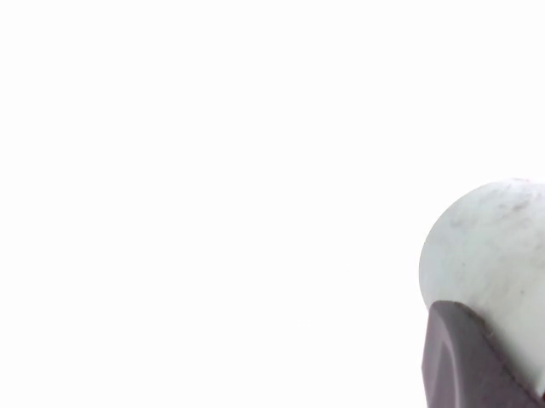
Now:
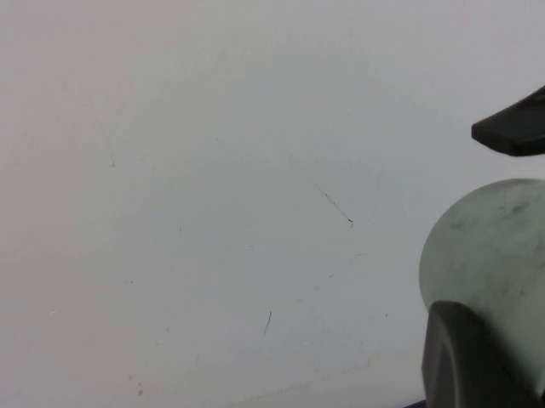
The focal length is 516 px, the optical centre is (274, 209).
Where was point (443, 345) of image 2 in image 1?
on the gripper
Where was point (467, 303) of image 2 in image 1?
on the gripper
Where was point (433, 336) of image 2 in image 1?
on the gripper
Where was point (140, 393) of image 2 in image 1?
out of view
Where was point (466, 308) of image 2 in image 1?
on the gripper
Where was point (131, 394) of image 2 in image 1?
out of view
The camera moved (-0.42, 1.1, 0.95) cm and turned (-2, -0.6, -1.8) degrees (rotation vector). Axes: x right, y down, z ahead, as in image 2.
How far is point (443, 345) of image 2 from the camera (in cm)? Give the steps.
Same point in image 1: it moves with the camera, so can't triangulate
Depth ≈ 10.3 cm
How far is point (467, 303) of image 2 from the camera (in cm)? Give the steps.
Same point in image 1: it moves with the camera, so can't triangulate
Depth ≈ 11.7 cm
